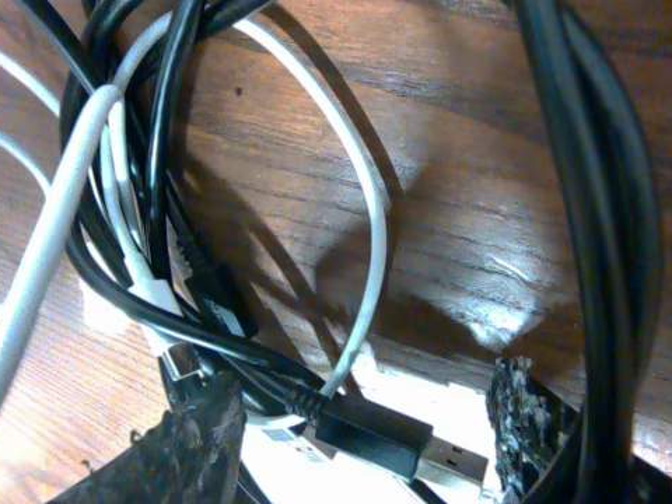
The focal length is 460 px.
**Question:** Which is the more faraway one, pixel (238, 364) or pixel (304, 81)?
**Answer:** Pixel (238, 364).

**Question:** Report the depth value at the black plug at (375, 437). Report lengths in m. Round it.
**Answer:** 0.10 m.

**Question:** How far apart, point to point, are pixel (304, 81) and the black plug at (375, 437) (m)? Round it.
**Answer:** 0.07 m.

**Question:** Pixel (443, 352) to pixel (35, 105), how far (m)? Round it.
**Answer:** 0.13 m.

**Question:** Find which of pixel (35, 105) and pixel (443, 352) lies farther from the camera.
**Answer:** Pixel (35, 105).

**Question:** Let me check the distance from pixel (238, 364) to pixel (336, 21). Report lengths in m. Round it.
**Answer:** 0.08 m.

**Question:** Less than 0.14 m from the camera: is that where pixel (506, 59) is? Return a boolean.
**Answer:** True

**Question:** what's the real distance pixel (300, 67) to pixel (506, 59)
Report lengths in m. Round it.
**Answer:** 0.04 m.

